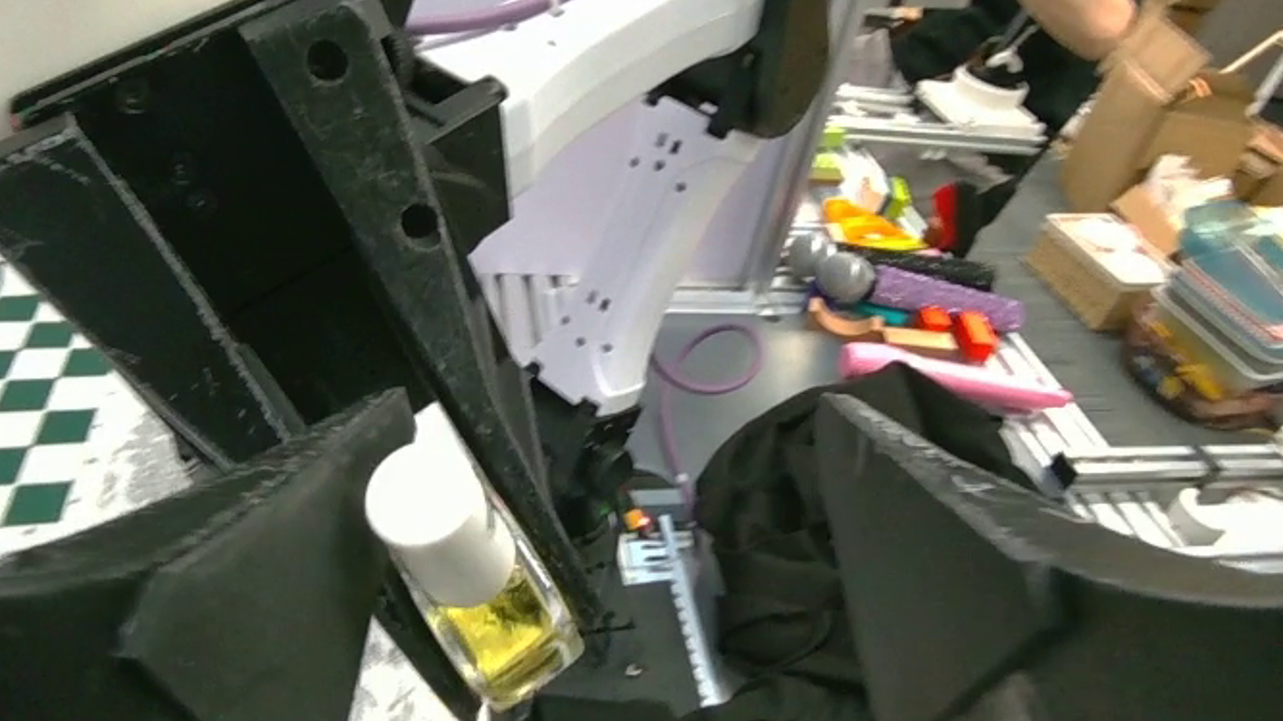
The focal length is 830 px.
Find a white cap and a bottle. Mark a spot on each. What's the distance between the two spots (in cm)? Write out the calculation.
White cap: pixel (439, 525), depth ≈ 11.3 cm
Bottle: pixel (483, 589), depth ≈ 13.1 cm
Offset across the image ≈ 1.5 cm
Depth offset = 13.1 - 11.3 = 1.8 cm
Distance = √(offset across the image² + depth offset²) = √(1.5² + 1.8²) = 2.3 cm
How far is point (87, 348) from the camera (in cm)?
70.2
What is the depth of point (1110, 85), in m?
2.915
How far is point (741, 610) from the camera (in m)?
0.554
